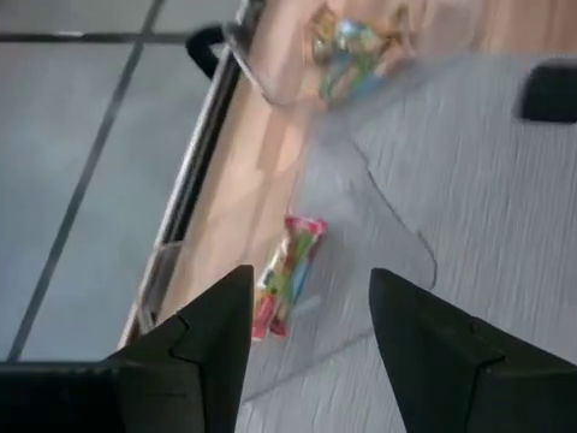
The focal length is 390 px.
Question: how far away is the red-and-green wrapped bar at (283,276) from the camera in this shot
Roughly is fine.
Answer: Roughly 40 centimeters

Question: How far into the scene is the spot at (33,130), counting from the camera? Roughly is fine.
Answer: Roughly 206 centimeters

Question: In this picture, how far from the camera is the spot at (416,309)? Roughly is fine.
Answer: Roughly 8 centimeters

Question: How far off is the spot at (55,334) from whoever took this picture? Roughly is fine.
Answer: Roughly 161 centimeters

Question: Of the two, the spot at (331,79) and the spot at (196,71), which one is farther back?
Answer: The spot at (196,71)

